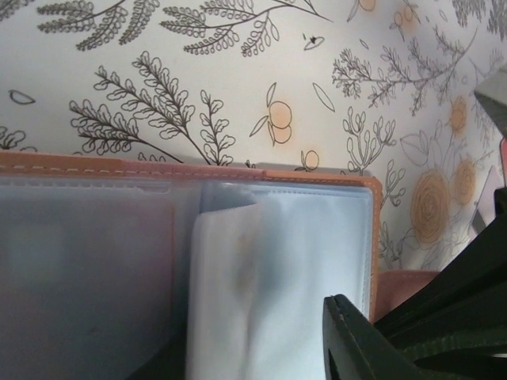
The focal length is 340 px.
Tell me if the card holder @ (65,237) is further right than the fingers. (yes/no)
No.
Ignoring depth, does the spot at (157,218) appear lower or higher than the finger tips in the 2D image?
Higher.
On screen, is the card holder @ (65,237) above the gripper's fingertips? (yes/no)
Yes.
